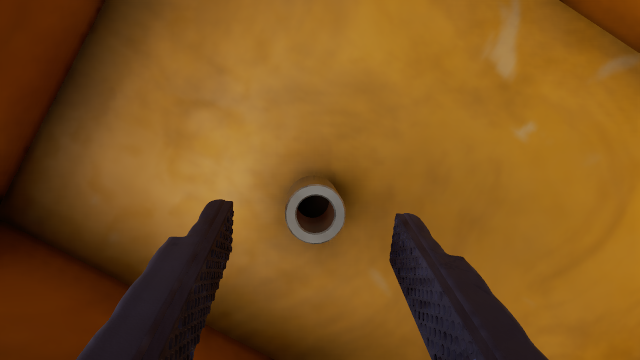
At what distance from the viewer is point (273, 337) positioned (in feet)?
0.939

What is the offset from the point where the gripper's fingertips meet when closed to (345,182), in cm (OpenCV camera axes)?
(1.9, -2.2, 6.9)

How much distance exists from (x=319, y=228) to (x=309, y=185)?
27mm

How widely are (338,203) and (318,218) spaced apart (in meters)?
0.038

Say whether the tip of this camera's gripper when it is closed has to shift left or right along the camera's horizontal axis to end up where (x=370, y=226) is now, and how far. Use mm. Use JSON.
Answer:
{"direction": "right", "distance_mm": 34}

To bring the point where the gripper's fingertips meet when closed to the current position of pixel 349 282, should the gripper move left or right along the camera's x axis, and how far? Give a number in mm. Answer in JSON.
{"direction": "right", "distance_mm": 21}

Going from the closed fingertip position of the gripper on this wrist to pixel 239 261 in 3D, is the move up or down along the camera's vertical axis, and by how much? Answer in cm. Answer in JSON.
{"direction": "down", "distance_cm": 2.6}

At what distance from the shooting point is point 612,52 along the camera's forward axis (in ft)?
0.904

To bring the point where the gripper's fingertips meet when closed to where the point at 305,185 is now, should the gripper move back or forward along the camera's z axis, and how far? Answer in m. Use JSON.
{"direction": "forward", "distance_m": 0.030}

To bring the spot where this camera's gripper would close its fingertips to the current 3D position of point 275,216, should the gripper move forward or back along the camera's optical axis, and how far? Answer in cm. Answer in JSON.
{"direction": "forward", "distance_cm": 7.0}

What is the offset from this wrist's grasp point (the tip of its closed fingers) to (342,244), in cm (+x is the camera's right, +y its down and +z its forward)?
(1.7, 1.6, 7.4)

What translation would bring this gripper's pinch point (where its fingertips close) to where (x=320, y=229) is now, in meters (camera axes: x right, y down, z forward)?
(0.003, 0.003, 0.038)

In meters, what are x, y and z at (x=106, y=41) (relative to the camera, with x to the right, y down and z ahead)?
(-0.121, -0.078, 0.259)

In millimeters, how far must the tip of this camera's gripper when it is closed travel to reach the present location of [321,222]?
53

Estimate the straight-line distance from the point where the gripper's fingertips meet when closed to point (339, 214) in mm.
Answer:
34

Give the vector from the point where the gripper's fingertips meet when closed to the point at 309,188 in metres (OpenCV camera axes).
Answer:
(-0.002, -0.019, 0.028)

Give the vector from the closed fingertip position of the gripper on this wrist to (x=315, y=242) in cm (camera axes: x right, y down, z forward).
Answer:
(0.1, 0.9, 3.2)

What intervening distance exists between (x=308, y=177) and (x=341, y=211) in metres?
0.037

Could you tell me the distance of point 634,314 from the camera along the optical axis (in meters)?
0.298

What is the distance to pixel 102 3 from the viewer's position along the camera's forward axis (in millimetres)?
255
